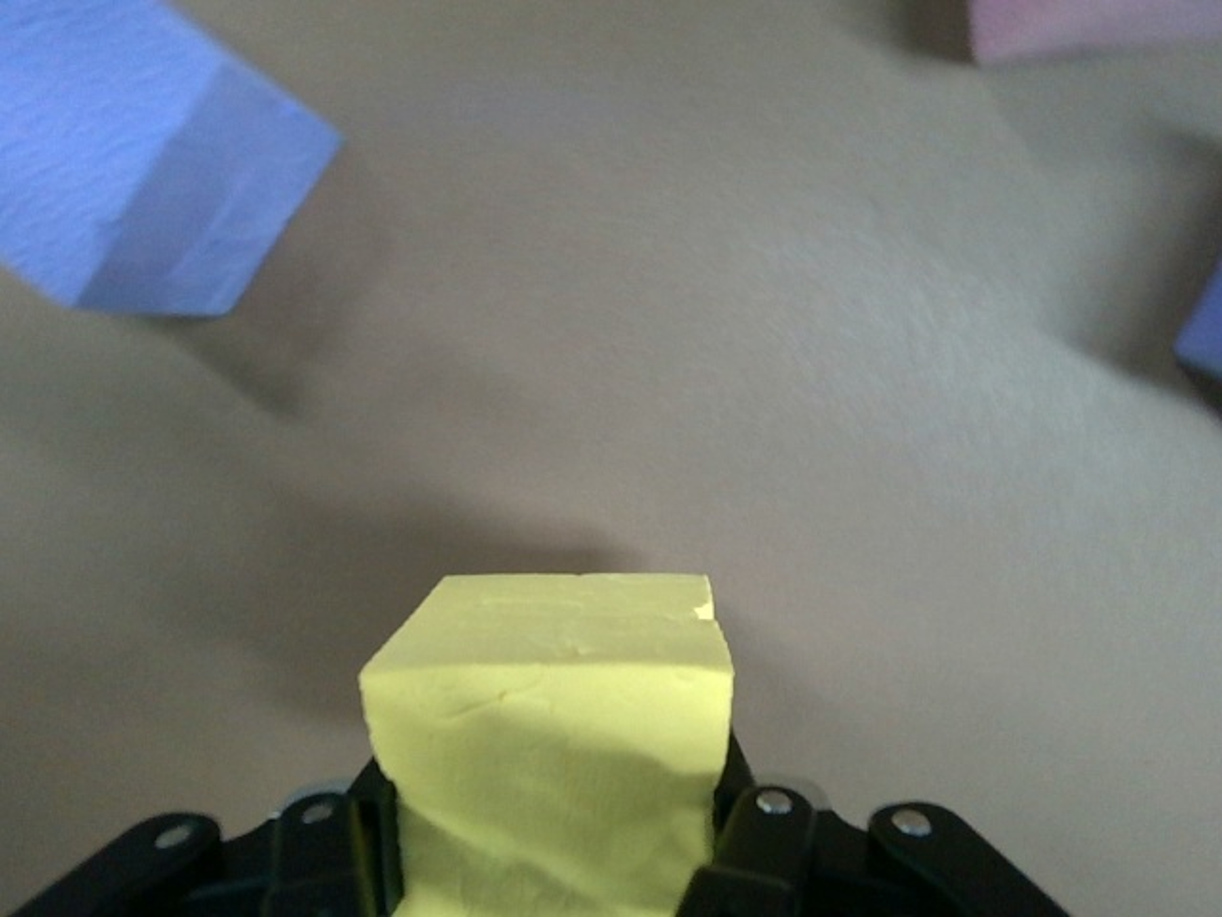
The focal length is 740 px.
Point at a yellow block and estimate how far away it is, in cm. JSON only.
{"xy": [548, 711], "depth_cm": 12.0}
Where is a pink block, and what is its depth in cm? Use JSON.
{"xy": [1012, 29], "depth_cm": 18.9}
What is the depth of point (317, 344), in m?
0.205
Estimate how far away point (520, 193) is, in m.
0.198
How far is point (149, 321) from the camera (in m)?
0.206
